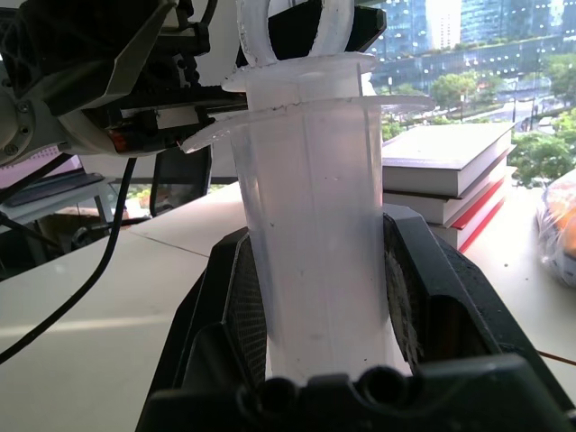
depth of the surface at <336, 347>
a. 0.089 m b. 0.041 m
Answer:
a
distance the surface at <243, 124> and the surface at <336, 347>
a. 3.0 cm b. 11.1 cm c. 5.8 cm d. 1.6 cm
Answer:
c
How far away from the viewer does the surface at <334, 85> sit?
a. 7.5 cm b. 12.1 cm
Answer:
a
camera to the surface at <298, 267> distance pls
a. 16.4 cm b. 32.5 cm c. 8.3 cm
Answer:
c
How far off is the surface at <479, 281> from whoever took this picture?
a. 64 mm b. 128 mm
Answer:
a
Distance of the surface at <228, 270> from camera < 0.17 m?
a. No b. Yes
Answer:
b
